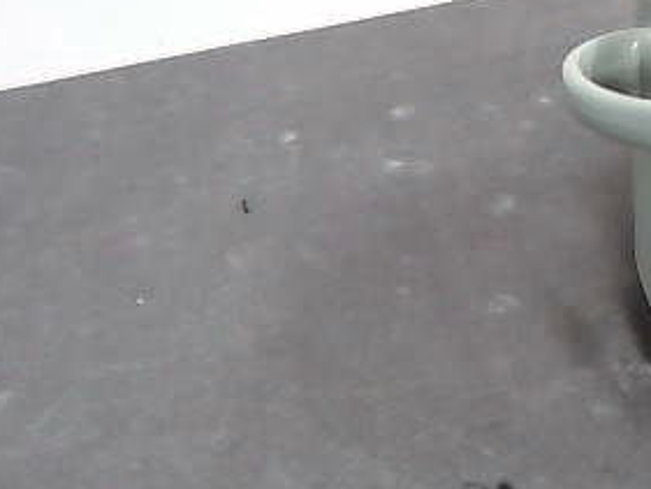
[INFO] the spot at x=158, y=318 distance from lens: 445 mm
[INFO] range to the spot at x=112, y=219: 546 mm
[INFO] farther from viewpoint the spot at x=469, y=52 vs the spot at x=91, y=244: the spot at x=469, y=52
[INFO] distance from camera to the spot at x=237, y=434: 361 mm
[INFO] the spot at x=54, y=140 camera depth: 670 mm
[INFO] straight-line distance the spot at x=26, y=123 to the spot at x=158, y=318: 307 mm
